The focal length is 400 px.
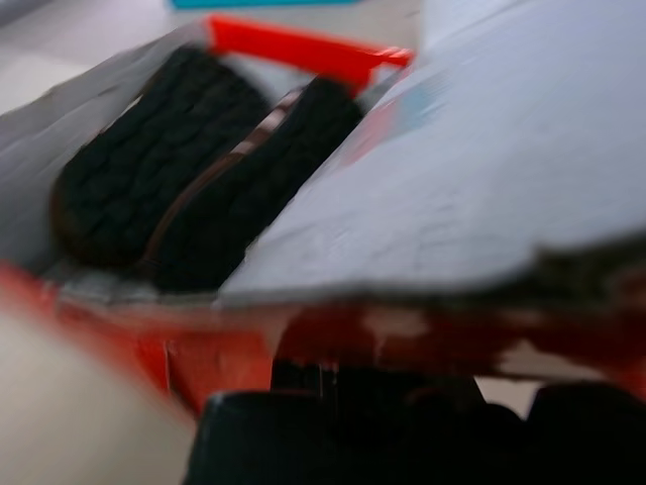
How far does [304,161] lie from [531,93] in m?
0.117

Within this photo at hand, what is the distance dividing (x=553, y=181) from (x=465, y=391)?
1.54 inches

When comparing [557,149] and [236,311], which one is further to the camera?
[236,311]

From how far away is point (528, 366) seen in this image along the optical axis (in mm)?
68

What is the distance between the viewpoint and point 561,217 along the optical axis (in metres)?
0.060

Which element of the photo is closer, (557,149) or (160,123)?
(557,149)

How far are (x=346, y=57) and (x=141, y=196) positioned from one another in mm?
138

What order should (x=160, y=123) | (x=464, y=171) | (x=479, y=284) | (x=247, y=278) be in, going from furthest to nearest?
1. (x=160, y=123)
2. (x=247, y=278)
3. (x=464, y=171)
4. (x=479, y=284)

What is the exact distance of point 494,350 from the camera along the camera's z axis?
67 millimetres

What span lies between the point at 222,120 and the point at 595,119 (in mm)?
174

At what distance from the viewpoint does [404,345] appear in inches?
2.85

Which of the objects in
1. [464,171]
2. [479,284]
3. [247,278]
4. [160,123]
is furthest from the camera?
[160,123]

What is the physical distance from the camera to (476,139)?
8.9 cm

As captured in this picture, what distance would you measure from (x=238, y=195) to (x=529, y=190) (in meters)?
0.126

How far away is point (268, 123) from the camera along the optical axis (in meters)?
0.207

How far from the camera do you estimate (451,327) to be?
6.6 cm

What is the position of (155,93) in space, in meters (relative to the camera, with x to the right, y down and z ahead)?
(-0.085, -0.077, 0.208)

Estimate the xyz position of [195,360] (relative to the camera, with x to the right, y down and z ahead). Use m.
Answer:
(-0.041, 0.040, 0.133)

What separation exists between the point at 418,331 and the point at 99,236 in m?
0.150

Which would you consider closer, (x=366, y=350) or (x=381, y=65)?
(x=366, y=350)

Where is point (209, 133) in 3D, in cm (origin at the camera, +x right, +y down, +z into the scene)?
(-5.5, -5.5, 20.2)

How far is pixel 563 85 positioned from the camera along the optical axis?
9.0cm

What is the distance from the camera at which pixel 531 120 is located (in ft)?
0.279
